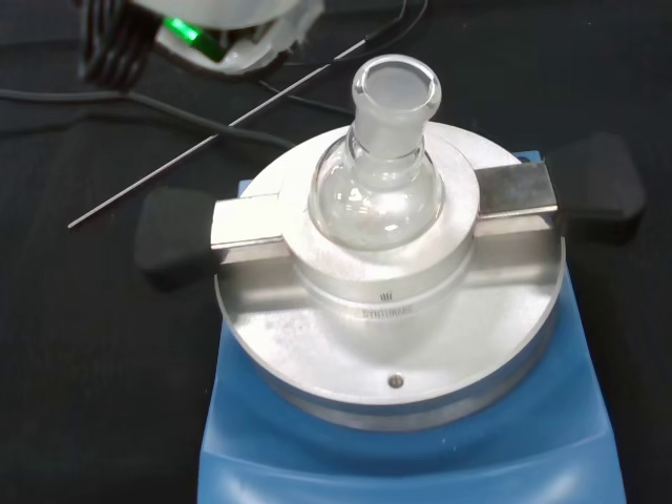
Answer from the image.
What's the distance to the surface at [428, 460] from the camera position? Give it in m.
0.26 m
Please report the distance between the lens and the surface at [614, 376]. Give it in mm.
316 mm
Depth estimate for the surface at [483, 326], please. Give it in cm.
25 cm
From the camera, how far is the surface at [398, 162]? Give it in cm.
22 cm
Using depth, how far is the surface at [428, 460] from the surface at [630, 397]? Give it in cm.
12 cm
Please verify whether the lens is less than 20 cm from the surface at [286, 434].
no
